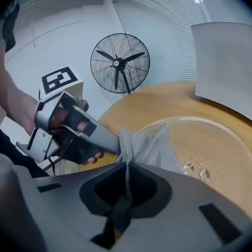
which is nearer, point (128,110) or point (70,115)
a. point (70,115)
b. point (128,110)
a. point (70,115)
I'd like the distance from the camera to point (98,64).
a. 17 inches
b. 30 inches
c. 54 inches
b. 30 inches
Would you say point (96,107) is behind point (123,58), depth-wise, from the camera's view?
a. No
b. Yes
b. Yes
How far is point (124,81) from where the picture was taken?
a. 18 inches
b. 36 inches
c. 75 inches
b. 36 inches
Kindly provide the distance between point (128,110) and point (96,107).
a. 43 inches
b. 12 inches
c. 22 inches
d. 81 inches
a. 43 inches
Point (120,83) is how far from the camera?
a. 37 inches
b. 15 inches
c. 24 inches
a. 37 inches
